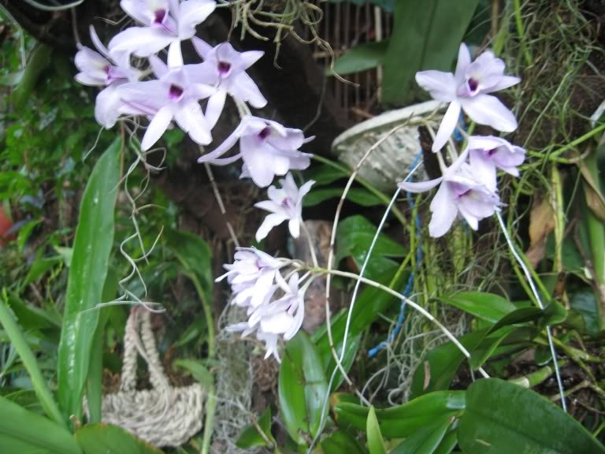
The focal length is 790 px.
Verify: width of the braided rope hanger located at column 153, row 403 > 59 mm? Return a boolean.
true
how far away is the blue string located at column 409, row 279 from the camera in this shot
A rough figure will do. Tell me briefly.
Depth: 1053 mm.
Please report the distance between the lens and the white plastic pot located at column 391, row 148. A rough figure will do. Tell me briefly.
1081 mm from the camera.
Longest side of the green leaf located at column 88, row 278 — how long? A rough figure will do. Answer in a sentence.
It's 332 mm long.
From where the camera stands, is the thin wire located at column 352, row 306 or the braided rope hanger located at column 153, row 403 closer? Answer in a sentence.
The thin wire is the nearer one.
